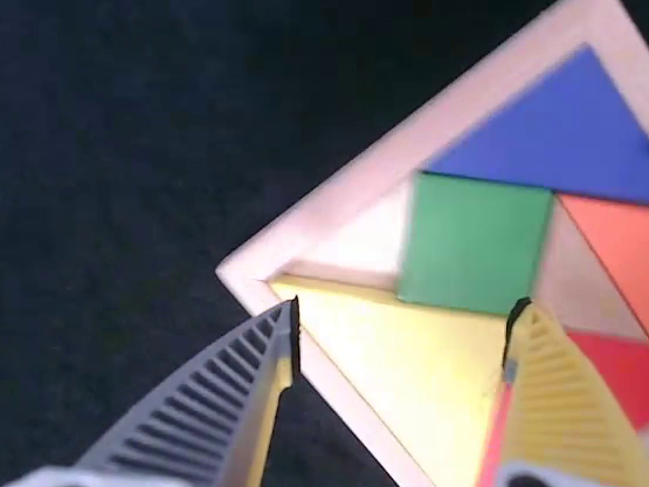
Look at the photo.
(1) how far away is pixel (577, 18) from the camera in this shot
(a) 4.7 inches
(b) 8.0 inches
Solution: a
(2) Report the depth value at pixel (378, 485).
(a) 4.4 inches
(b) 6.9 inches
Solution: b
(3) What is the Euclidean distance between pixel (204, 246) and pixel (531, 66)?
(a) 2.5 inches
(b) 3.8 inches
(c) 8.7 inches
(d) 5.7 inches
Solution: b
